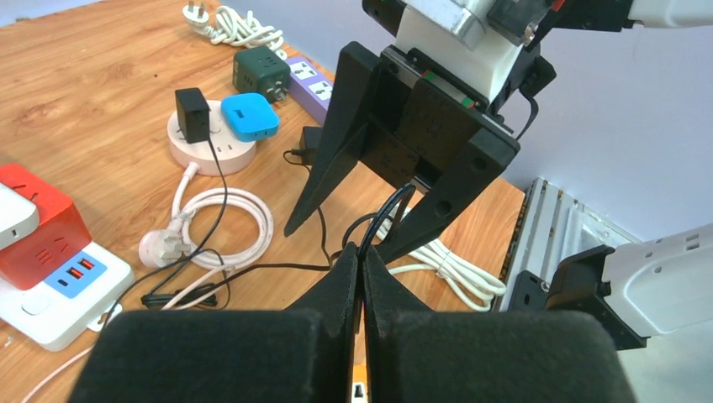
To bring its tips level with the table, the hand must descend 23.4cm.
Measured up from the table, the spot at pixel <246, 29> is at 3.2cm.
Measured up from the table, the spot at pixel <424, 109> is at 25.5cm.
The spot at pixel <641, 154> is 11.9cm above the table.
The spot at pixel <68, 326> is 2.8cm above the table.
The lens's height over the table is 35.9cm.
